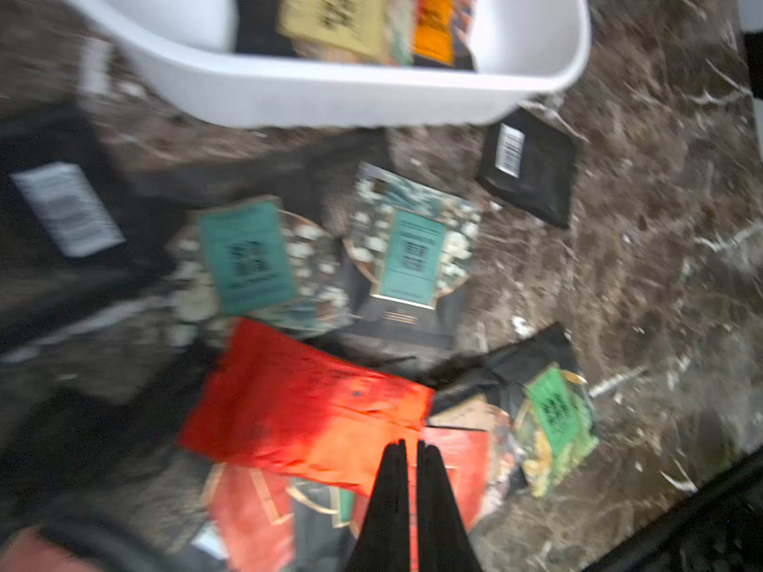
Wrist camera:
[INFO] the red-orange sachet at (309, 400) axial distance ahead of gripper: 4.5 cm
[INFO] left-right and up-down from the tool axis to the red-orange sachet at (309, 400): 5.1 cm left; 2.5 cm down
